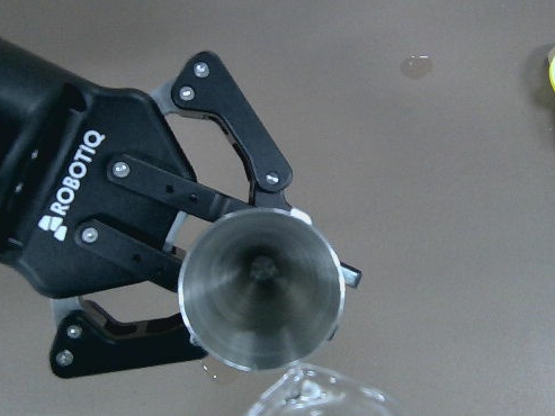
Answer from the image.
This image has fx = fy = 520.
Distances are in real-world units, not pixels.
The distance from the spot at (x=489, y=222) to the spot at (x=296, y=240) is 292 millimetres.
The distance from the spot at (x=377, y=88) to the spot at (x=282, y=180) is 262 millimetres.
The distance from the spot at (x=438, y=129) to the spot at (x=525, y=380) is 208 millimetres.
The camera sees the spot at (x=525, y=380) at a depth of 399 millimetres.
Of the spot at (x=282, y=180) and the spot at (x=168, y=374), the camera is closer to the spot at (x=282, y=180).
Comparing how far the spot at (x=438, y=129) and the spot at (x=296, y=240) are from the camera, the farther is the spot at (x=438, y=129).
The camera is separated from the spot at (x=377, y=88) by 439 millimetres.
